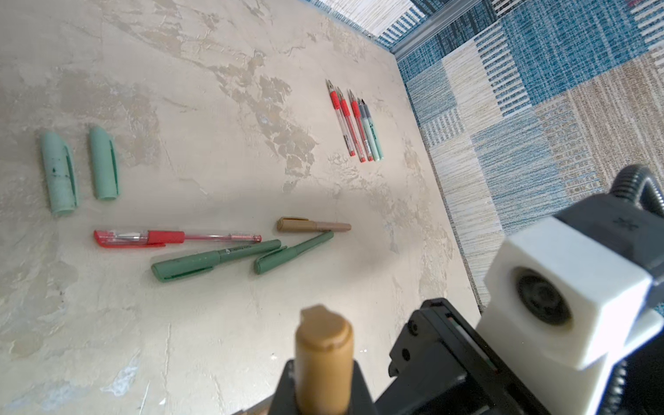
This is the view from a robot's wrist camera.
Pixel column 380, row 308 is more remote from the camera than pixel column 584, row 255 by 376 millimeters.
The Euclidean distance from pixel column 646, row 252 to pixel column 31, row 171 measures 334 millimeters.
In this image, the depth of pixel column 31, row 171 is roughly 209 millimeters.
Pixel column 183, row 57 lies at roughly 331 millimeters from the camera.
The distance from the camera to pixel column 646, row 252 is 86 millimeters.
